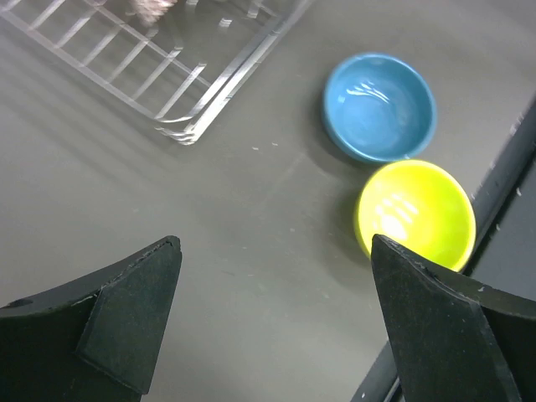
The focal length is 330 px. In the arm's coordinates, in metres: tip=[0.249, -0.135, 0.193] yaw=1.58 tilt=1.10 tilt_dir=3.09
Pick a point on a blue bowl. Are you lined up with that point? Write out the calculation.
Blue bowl: at (380, 113)
Spot straight below the gripper: (257, 261)
Offset right in the image ≈ 0.133 m
Offset up in the image ≈ 0.161 m
Image right, in the arm's axes = (cos(yaw), sin(yaw)) = (cos(1.58), sin(1.58)) = (-0.009, 1.000)
Image up, in the arm's axes = (-sin(yaw), cos(yaw)) = (-1.000, -0.009)
Move = offset right × image right + offset up × image up = 0.133 × (-0.009, 1.000) + 0.161 × (-1.000, -0.009) = (-0.162, 0.132) m
New position = tip + move = (0.249, -0.135) + (-0.162, 0.132) = (0.087, -0.003) m
Distance to move = √((-0.162)² + 0.132²) = 0.209 m
Lined up (within 0.02 m)? 0.209 ≥ 0.02, so no
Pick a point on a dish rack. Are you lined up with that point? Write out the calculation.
Dish rack: at (177, 69)
Spot straight below the gripper: (257, 261)
Offset right in the image ≈ -0.087 m
Offset up in the image ≈ 0.200 m
Image right, in the arm's axes = (cos(yaw), sin(yaw)) = (cos(1.58), sin(1.58)) = (-0.009, 1.000)
Image up, in the arm's axes = (-sin(yaw), cos(yaw)) = (-1.000, -0.009)
Move = offset right × image right + offset up × image up = -0.087 × (-0.009, 1.000) + 0.200 × (-1.000, -0.009) = (-0.199, -0.089) m
New position = tip + move = (0.249, -0.135) + (-0.199, -0.089) = (0.050, -0.224) m
Distance to move = √((-0.199)² + (-0.089)²) = 0.218 m
Lined up (within 0.02 m)? 0.218 ≥ 0.02, so no
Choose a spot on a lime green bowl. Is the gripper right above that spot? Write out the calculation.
Lime green bowl: at (412, 203)
Spot straight below the gripper: (257, 261)
Offset right in the image ≈ 0.152 m
Offset up in the image ≈ 0.057 m
Image right, in the arm's axes = (cos(yaw), sin(yaw)) = (cos(1.58), sin(1.58)) = (-0.009, 1.000)
Image up, in the arm's axes = (-sin(yaw), cos(yaw)) = (-1.000, -0.009)
Move = offset right × image right + offset up × image up = 0.152 × (-0.009, 1.000) + 0.057 × (-1.000, -0.009) = (-0.058, 0.151) m
New position = tip + move = (0.249, -0.135) + (-0.058, 0.151) = (0.191, 0.016) m
Distance to move = √((-0.058)² + 0.151²) = 0.162 m
Lined up (within 0.02 m)? 0.162 ≥ 0.02, so no
